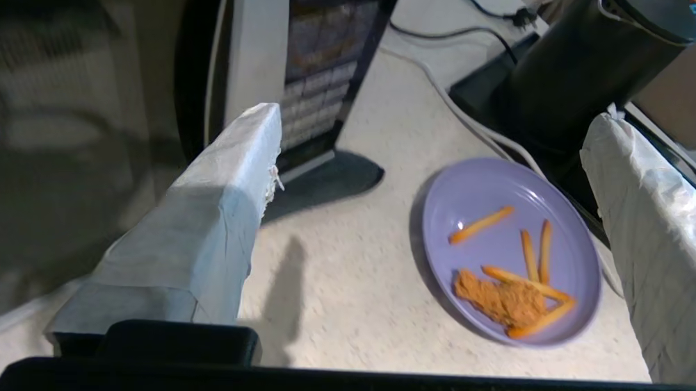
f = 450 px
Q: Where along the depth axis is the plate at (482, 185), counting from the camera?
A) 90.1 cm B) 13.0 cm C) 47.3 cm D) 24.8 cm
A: C
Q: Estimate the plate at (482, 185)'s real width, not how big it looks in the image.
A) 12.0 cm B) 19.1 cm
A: B
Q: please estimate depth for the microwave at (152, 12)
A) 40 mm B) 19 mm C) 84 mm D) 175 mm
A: D
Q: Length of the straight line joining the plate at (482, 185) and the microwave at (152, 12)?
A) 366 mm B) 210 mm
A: A
